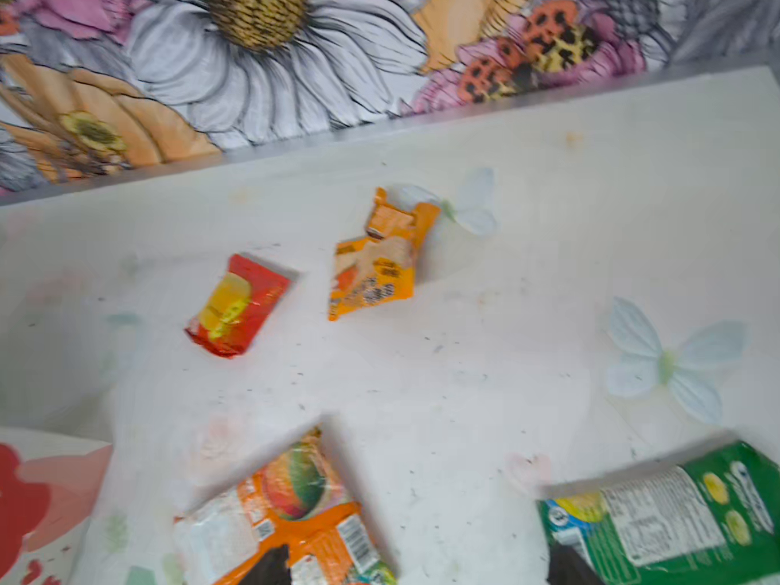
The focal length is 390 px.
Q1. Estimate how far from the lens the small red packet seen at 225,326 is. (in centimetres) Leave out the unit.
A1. 36.6

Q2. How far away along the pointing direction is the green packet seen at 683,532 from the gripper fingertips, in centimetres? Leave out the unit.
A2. 10.9

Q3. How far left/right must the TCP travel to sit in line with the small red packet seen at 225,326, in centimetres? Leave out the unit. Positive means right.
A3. -17.9

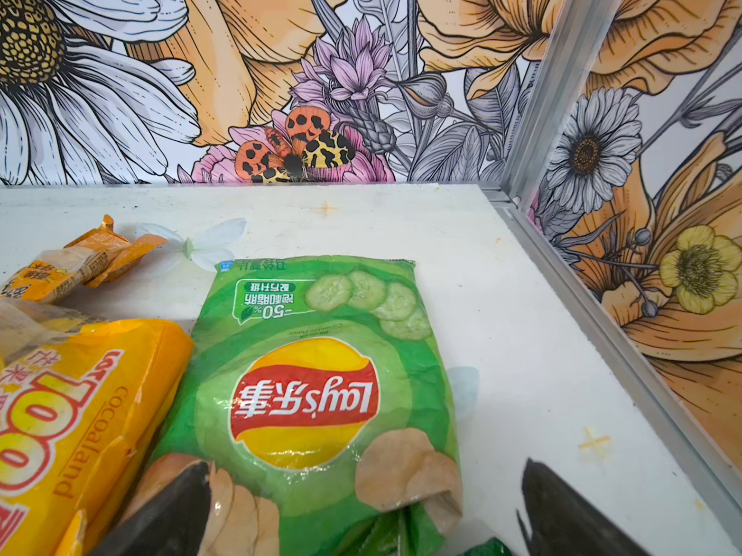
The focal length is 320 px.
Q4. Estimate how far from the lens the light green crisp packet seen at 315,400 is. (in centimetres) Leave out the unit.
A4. 17.7

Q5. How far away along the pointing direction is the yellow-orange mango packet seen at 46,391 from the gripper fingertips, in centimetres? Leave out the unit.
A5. 4.5

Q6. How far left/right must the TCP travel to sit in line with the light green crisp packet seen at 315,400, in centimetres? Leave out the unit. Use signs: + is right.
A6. -2.5

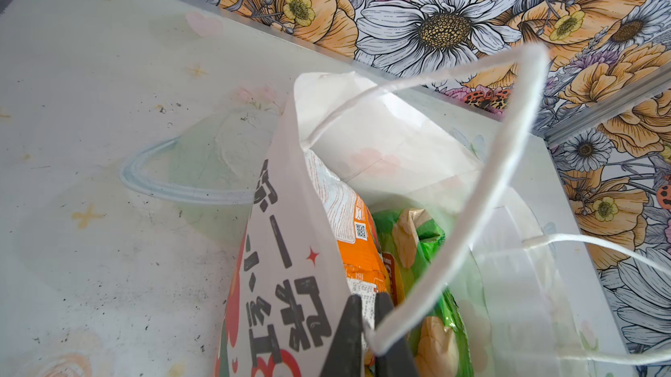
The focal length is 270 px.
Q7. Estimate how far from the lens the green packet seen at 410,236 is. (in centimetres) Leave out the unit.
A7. 22.5

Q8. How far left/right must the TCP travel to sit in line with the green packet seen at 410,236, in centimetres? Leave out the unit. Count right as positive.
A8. +3.6

